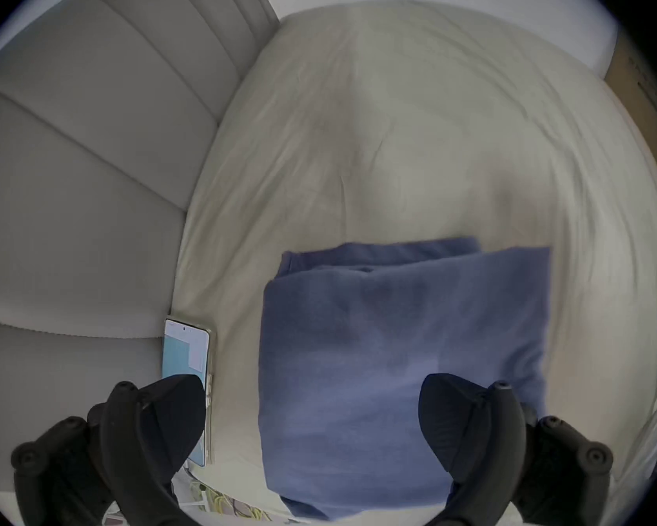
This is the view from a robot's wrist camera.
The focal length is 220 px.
Q1. How far does the point at [255, 298] lie from the point of view of this shot? Roughly is fine.
A1. 20 cm.

Q2. How far does the point at [340, 348] lie from the point of view of this shot? Roughly is fine.
A2. 16 cm.

Q3. How far does the point at [122, 187] lie from the point of view of this shot? Roughly is fine.
A3. 15 cm.

Q4. How far does the point at [137, 299] lie from the point of view of this shot? Roughly is fine.
A4. 17 cm.

Q5. How far does the point at [235, 404] lie from the point of view of this shot? Roughly is fine.
A5. 18 cm.

Q6. How far does the point at [338, 367] lie from the point of view of this shot? Roughly is fine.
A6. 16 cm.

Q7. Estimate the distance from the camera to the point at [175, 308]. Roughly is fine.
A7. 22 cm.

Q8. Can you measure the point at [235, 404] to the point at [122, 187]? Roughly is fine.
A8. 25 cm.

